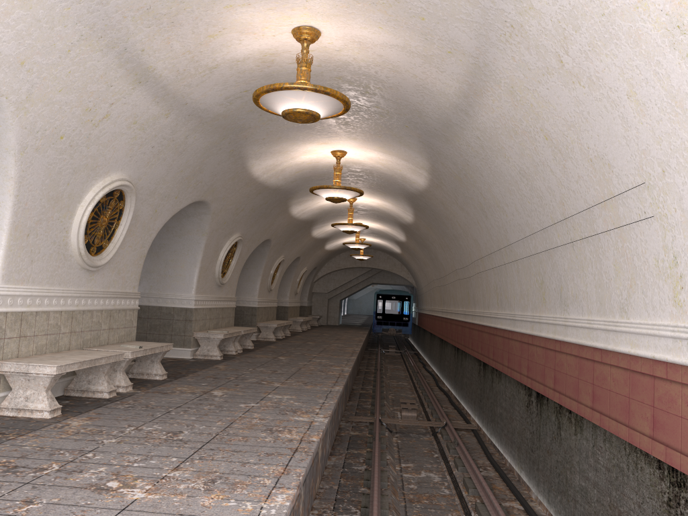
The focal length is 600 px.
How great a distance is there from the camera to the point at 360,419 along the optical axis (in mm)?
11231

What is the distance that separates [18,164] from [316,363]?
7.57 metres

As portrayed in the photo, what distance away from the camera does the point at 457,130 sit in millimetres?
7358

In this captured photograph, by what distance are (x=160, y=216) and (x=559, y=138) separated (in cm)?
599

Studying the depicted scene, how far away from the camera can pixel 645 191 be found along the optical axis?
4138mm

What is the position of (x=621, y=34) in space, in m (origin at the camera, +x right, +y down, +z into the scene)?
(1.66, -1.34, 3.57)

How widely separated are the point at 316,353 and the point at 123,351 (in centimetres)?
725

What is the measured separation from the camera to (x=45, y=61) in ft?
16.3

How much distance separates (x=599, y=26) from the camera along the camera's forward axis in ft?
12.2

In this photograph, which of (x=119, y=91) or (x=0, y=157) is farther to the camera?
(x=119, y=91)

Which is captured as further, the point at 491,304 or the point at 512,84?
the point at 491,304

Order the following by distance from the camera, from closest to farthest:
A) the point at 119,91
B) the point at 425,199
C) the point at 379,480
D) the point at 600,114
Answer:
1. the point at 600,114
2. the point at 119,91
3. the point at 379,480
4. the point at 425,199

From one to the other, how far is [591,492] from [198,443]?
365 centimetres

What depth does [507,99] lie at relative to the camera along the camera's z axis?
18.4ft

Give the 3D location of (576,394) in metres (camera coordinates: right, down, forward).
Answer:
(2.28, 1.34, 5.86)

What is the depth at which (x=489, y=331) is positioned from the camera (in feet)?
34.9

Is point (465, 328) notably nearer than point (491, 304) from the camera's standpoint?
No

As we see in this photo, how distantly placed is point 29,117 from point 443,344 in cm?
1556

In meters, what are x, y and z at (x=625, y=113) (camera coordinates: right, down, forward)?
(1.89, -0.97, 3.99)

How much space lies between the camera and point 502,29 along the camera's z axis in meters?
4.68

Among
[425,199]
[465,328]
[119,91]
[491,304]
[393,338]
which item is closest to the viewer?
[119,91]

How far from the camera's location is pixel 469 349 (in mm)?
12791

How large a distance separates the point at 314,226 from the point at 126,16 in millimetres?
14093
